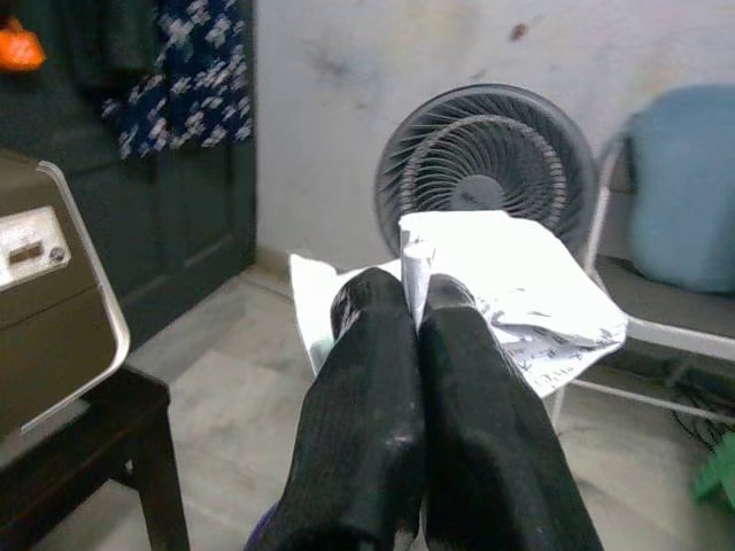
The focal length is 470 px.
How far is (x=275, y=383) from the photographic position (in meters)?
1.135

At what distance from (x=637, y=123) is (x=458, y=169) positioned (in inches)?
27.67

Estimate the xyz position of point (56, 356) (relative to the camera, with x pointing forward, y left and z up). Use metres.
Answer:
(0.401, 0.265, -0.073)

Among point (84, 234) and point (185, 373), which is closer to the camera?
point (84, 234)

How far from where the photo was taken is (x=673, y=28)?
1013 millimetres

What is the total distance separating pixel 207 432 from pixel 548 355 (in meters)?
1.018

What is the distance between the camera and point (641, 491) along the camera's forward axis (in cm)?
98.1

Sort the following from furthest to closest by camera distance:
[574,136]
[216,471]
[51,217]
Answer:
[216,471] → [574,136] → [51,217]

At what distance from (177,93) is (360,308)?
1129 mm

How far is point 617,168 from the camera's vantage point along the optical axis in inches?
41.74

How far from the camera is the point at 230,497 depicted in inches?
34.91

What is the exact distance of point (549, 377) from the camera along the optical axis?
0.112m

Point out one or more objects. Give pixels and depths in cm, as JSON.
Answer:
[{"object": "crumpled paper", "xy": [505, 276], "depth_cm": 11.8}]

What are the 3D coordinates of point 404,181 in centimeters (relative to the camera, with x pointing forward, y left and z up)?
(58.5, -4.9, 11.2)

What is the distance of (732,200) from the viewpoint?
94.9 cm

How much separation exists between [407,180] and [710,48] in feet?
2.918

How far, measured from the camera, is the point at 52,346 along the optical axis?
396 millimetres

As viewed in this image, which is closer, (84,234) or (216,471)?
(84,234)
